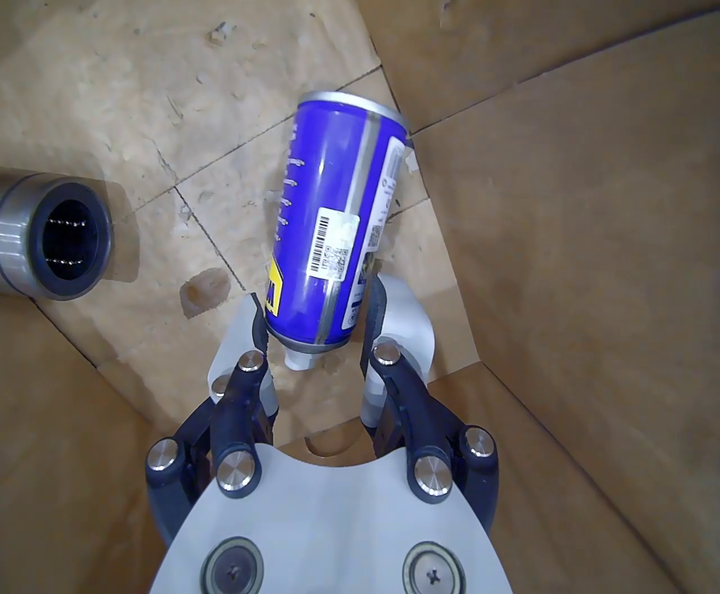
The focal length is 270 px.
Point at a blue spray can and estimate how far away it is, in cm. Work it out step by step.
Pixel: (331, 224)
Edges: (309, 367), (356, 96)
Apparent size = √((356 − 309)² + (367 − 96)²) = 275 px
Physical size ≈ 10.6 cm
Depth = focal length × physical size / apparent size = 270 × 10.6 / 275 = 10.4 cm
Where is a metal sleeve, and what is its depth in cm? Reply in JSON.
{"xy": [54, 239], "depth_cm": 11.6}
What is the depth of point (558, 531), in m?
0.100
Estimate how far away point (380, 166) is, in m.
0.092
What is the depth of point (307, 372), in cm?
17.0
